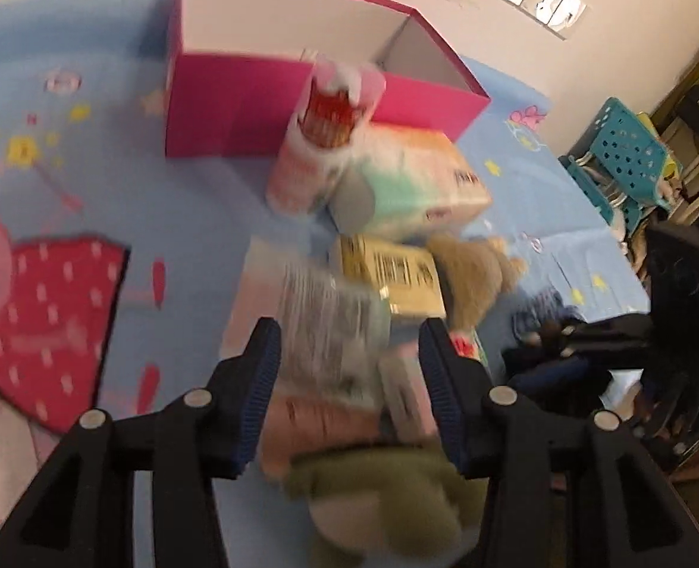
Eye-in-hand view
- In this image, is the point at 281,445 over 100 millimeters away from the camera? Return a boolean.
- True
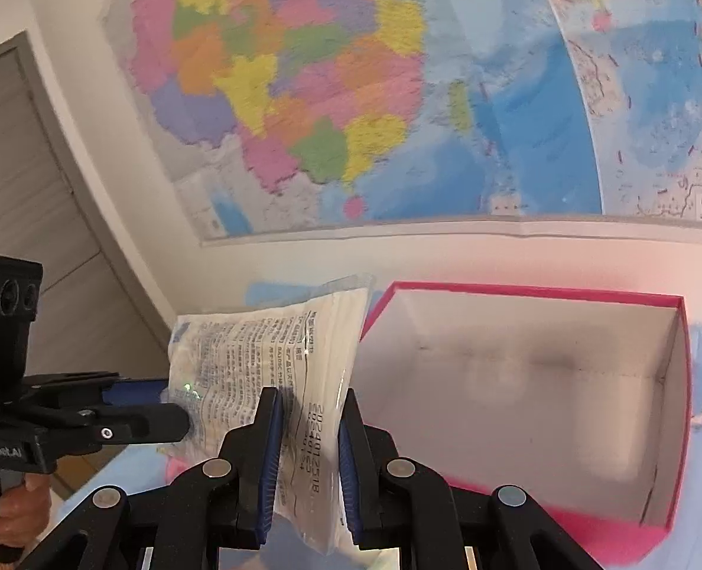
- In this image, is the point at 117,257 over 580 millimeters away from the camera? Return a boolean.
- True
